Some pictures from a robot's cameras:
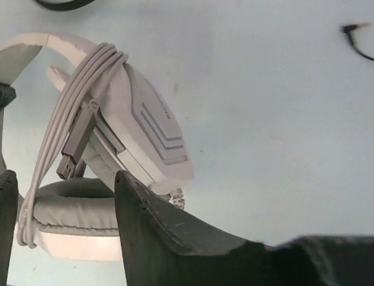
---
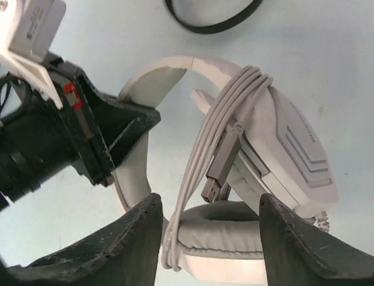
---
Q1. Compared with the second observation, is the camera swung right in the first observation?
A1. yes

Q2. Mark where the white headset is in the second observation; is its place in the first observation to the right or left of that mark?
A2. left

